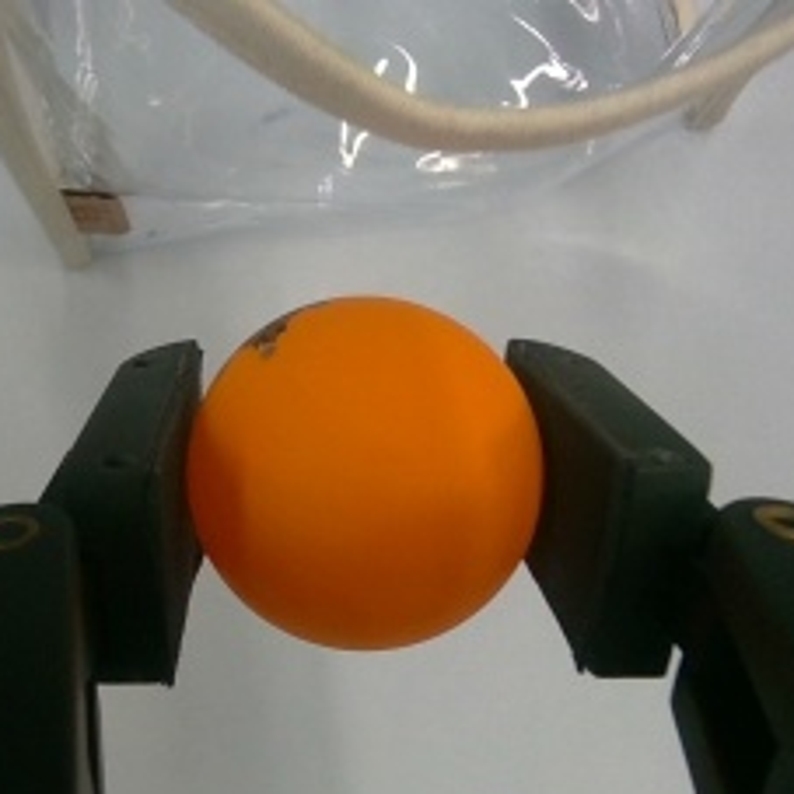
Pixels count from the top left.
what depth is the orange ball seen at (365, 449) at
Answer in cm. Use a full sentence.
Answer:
Judging by eye, the orange ball seen at (365, 449) is 8.3 cm from the camera.
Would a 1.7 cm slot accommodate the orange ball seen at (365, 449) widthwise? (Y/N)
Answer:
N
